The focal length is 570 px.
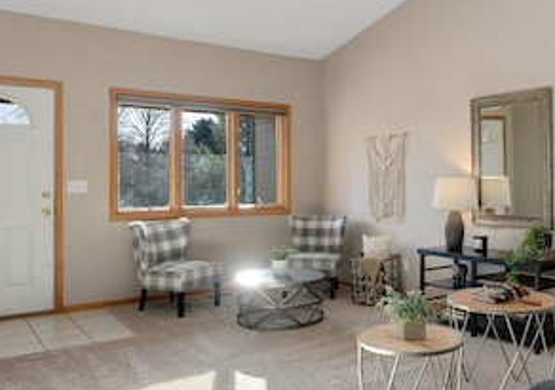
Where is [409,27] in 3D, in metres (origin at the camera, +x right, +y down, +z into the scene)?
(1.27, -1.59, 5.31)

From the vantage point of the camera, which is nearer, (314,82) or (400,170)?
(400,170)

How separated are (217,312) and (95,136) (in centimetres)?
195

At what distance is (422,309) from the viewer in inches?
94.1

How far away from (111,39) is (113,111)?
0.66 metres

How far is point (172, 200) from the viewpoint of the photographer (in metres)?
5.92

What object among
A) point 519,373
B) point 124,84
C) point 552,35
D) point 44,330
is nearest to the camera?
point 519,373

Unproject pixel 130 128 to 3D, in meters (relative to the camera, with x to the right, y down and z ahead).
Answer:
(-1.34, -0.63, 5.76)

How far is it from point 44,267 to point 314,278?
2359 millimetres

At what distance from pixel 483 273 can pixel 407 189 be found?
3.89 feet

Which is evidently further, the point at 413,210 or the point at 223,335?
the point at 413,210

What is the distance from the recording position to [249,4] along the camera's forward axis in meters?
5.24

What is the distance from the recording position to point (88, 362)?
3894 mm

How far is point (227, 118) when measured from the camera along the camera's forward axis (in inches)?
244

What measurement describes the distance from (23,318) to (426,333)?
3.89m

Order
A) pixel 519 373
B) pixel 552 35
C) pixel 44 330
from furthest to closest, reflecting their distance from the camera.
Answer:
pixel 44 330, pixel 552 35, pixel 519 373

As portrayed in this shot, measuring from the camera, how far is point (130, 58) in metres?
5.66

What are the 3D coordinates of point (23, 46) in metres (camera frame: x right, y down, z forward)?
(-2.06, -1.24, 5.25)

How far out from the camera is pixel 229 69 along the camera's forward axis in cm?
610

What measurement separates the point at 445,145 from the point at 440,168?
21cm

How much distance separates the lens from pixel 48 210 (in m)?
5.34

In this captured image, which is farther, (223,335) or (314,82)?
(314,82)

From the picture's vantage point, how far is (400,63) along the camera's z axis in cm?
543
